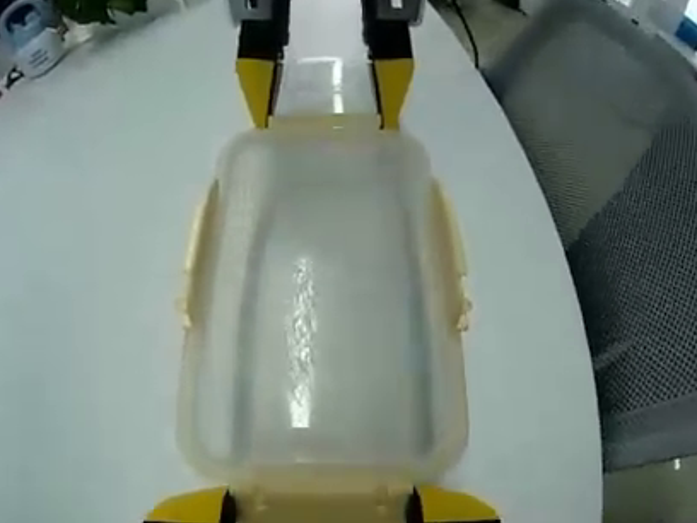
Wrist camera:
Please determine whether the point at 501,185 is closer to the camera than the yellow latch at 320,510.
A. No
B. Yes
-> A. No
Please determine whether the point at 48,424 is closer to the camera than the point at 57,253.
A. Yes
B. No
-> A. Yes
Please determine whether the point at 86,64 is closer to the camera than the point at 50,137.
A. Yes
B. No
-> B. No
Please determine whether the point at 65,134 is closer to the camera than the point at 513,405.
A. No
B. Yes
-> A. No
So how far is the yellow latch at 320,510 from the point at 65,134?
A. 94.1 centimetres
B. 51.3 centimetres
-> B. 51.3 centimetres
how far between the point at 57,253 and the point at 86,64
A. 52.2 centimetres
B. 99.7 centimetres
-> A. 52.2 centimetres
So how far is the point at 513,405 from the point at 48,424?
A. 54.4 centimetres
B. 94.9 centimetres
C. 31.2 centimetres
-> C. 31.2 centimetres
